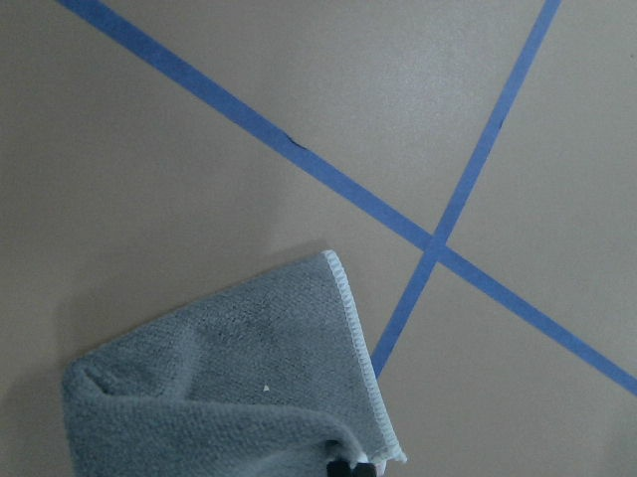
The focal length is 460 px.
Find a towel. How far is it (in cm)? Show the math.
Location: (251, 382)
Opposite edges: (71, 451), (368, 354)
Span in pixels = sqrt((368 - 71)**2 + (451 - 354)**2) = 312 px
Physical span ~ 13.4 cm
Distance from the camera = focal length * physical span / span in pixels = 460 * 13.4 / 312 = 19.8 cm
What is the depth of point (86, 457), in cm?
17.6
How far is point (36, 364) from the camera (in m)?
0.19
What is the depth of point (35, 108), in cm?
18.4
